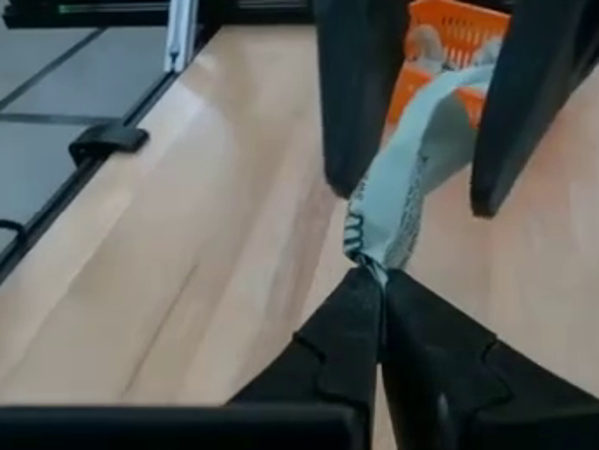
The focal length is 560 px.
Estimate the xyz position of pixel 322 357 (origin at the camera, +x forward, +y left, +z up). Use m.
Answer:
(0.070, -0.003, -0.016)

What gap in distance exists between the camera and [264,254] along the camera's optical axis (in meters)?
0.328

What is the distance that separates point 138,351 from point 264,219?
0.110 metres

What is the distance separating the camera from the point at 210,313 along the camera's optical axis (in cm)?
30.0

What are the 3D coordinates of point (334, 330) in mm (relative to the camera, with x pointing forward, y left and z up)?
(78, -5, -14)

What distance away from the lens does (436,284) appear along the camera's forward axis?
29.5cm

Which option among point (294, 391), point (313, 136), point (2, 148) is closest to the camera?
point (294, 391)

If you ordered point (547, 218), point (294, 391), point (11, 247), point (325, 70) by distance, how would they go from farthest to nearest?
point (11, 247)
point (547, 218)
point (325, 70)
point (294, 391)

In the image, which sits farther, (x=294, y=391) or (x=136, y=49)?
(x=136, y=49)

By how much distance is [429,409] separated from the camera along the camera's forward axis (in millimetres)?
72

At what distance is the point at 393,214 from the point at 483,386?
0.048m

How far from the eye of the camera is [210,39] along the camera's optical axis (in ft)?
1.914

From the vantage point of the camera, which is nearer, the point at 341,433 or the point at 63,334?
the point at 341,433

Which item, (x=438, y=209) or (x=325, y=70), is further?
(x=438, y=209)

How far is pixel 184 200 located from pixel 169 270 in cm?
6.4

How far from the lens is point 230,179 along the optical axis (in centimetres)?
38.7

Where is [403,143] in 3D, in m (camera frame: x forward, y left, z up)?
(0.117, -0.022, 0.017)

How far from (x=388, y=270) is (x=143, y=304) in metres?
0.233

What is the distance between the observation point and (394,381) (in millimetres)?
91

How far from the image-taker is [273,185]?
37.8 centimetres

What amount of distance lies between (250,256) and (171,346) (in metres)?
0.070

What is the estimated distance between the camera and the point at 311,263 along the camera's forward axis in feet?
1.045

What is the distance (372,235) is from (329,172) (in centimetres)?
1.5
